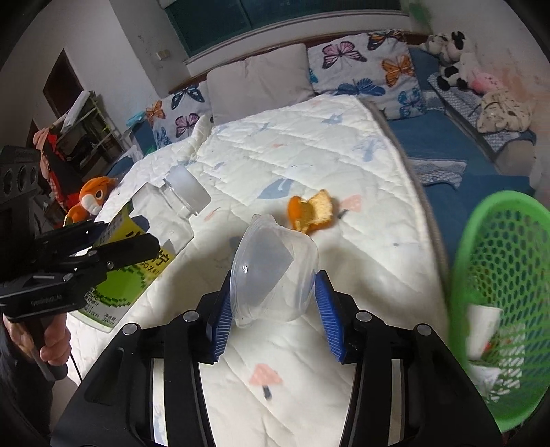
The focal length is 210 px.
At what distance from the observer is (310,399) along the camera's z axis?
115 mm

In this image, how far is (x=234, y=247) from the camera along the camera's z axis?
0.765 ft

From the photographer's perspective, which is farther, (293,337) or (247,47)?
(247,47)

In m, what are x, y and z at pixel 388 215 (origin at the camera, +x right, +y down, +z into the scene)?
(0.113, -0.006, 0.194)

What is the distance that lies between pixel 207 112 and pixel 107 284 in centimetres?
122.6

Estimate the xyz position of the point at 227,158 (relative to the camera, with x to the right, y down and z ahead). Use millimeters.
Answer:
(-91, -117, 373)

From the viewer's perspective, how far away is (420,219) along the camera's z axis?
0.178 m

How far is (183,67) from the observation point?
147.8 centimetres

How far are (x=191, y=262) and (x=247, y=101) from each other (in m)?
0.991

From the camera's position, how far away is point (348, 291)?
0.162m

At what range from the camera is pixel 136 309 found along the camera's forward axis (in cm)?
21.9

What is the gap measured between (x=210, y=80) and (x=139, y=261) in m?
1.231

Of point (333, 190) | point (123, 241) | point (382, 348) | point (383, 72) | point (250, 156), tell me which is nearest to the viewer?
point (382, 348)

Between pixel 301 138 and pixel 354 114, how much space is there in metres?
0.122

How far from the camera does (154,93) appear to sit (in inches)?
48.12

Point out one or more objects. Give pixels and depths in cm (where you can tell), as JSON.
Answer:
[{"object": "green mesh basket", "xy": [498, 275]}, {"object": "clear plastic cup", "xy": [275, 272]}, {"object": "white quilt", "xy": [309, 144], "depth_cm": 31.8}, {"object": "orange plush toy", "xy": [93, 199]}]

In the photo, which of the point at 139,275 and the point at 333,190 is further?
the point at 333,190

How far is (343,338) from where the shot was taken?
6.9 centimetres
